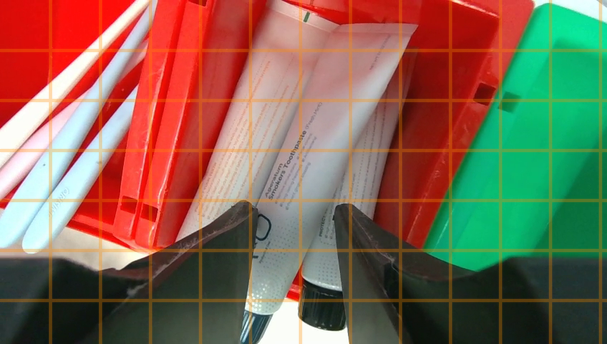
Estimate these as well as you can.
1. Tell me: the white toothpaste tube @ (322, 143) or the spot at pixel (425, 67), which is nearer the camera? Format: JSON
{"value": "white toothpaste tube @ (322, 143)"}
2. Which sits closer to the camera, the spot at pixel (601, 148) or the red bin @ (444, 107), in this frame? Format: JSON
{"value": "red bin @ (444, 107)"}
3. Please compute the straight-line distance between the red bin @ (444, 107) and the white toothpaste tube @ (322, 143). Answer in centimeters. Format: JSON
{"value_cm": 5.5}
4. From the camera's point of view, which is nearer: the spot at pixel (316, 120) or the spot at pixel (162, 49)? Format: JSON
{"value": "spot at pixel (162, 49)"}
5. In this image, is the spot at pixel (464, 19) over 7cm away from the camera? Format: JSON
{"value": true}
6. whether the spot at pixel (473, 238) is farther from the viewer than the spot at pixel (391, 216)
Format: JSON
{"value": true}
